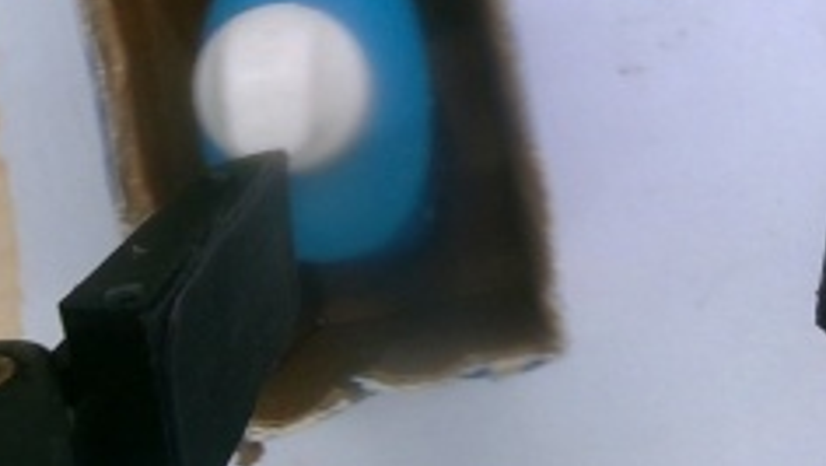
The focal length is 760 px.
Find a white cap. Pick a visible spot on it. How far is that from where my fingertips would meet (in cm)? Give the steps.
Where the fingertips would meet: pixel (548, 198), depth ≈ 11.4 cm
White cap: pixel (285, 89), depth ≈ 13.9 cm
Ahead = object depth − fingertip depth = 13.9 − 11.4 = 2.5 cm
Right of the fingertips ≈ -4.6 cm
Down from the fingertips ≈ -1.8 cm
Distance = √(ahead² + right² + down²) = √(2.5² + (-4.6)² + (-1.8)²) = 5.5 cm
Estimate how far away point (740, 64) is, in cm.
34.2
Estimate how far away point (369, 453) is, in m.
0.333
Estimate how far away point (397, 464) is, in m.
0.333
